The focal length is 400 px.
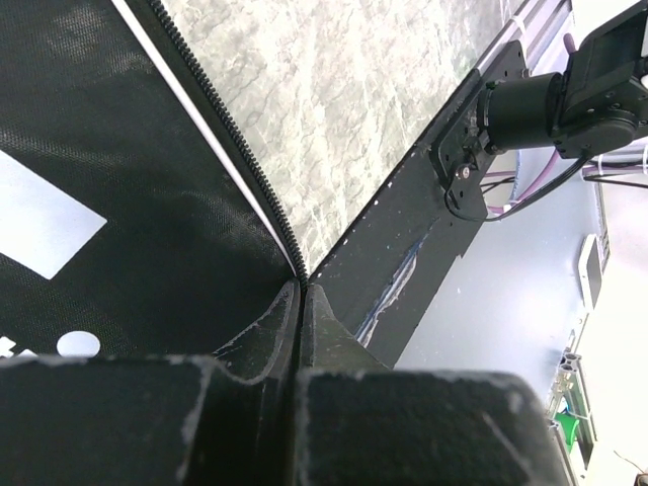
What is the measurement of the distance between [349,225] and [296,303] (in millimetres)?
165

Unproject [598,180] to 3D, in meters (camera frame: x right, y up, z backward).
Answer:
(0.446, 0.105, -0.633)

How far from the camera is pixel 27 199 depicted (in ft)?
0.477

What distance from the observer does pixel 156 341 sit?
178 mm

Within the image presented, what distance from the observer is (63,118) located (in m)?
0.148

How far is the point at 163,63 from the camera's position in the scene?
0.160m

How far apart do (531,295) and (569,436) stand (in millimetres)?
342

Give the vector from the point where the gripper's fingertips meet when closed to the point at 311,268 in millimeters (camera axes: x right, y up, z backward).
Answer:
(-1, 3, -106)

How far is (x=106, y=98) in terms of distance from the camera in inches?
6.06

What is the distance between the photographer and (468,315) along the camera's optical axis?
40.0cm

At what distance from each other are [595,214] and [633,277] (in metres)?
0.199

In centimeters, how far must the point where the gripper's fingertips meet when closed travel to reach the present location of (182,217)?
6.9

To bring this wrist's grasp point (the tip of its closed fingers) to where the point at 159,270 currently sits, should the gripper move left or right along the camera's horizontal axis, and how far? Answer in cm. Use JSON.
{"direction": "left", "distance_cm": 6.6}

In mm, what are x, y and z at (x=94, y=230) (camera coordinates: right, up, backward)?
(-92, 6, -159)

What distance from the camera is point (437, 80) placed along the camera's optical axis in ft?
1.094

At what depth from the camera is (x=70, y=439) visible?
0.100ft

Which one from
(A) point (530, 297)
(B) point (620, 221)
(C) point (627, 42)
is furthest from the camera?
(B) point (620, 221)

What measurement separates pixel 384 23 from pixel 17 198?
0.828 ft

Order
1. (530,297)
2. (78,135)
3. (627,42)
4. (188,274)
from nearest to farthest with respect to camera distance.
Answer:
1. (78,135)
2. (188,274)
3. (627,42)
4. (530,297)

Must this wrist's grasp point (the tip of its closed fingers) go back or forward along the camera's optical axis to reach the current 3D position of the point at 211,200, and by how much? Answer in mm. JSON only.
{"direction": "forward", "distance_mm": 29}

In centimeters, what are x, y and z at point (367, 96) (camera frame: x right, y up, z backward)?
(3.1, 10.4, -27.6)

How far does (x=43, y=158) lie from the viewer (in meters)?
0.147

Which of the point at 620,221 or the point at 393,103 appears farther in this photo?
the point at 620,221

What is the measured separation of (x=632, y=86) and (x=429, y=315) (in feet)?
0.718

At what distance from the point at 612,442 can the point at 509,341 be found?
1.858ft

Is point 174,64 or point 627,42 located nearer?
point 174,64

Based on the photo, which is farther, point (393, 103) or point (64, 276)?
point (393, 103)
